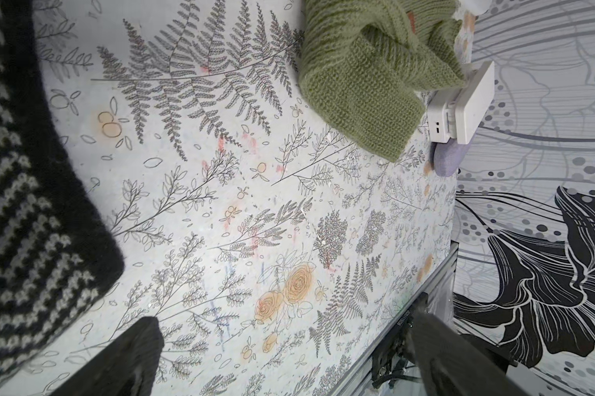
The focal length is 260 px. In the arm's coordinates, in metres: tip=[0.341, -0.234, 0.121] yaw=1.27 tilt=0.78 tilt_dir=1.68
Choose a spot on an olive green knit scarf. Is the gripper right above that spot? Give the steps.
Olive green knit scarf: at (377, 51)
Where the gripper would land: (171, 235)
Error right in the image ≈ 0.193 m
Error up in the image ≈ 0.132 m
Image right, in the arm's axes = (cos(yaw), sin(yaw)) = (cos(1.27), sin(1.27)) = (0.296, 0.955)
Image up, in the arm's axes = (-sin(yaw), cos(yaw)) = (-0.955, 0.296)
Move = error right × image right + error up × image up = 0.193 × (0.296, 0.955) + 0.132 × (-0.955, 0.296) = (-0.069, 0.223) m
New position = tip + move = (0.341, -0.234) + (-0.069, 0.223) = (0.272, -0.011) m
Distance to move = √((-0.069)² + 0.223²) = 0.233 m
Lined up (within 0.02 m)? 0.233 ≥ 0.02, so no
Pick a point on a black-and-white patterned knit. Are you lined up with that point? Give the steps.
Black-and-white patterned knit: at (14, 257)
Where the gripper would land: (171, 235)
Error right in the image ≈ -0.069 m
Error up in the image ≈ 0.021 m (as if seen from straight overhead; perspective puts the point's pixel below the landing spot)
Image right, in the arm's axes = (cos(yaw), sin(yaw)) = (cos(1.27), sin(1.27)) = (0.296, 0.955)
Image up, in the arm's axes = (-sin(yaw), cos(yaw)) = (-0.955, 0.296)
Move = error right × image right + error up × image up = -0.069 × (0.296, 0.955) + 0.021 × (-0.955, 0.296) = (-0.040, -0.060) m
New position = tip + move = (0.341, -0.234) + (-0.040, -0.060) = (0.301, -0.294) m
Distance to move = √((-0.040)² + (-0.060)²) = 0.072 m
Lined up (within 0.02 m)? 0.072 ≥ 0.02, so no
